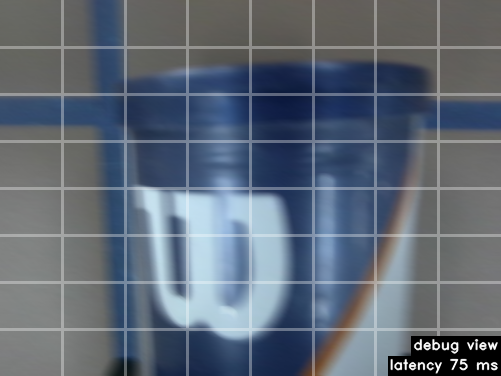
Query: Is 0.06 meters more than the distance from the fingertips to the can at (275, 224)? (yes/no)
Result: No
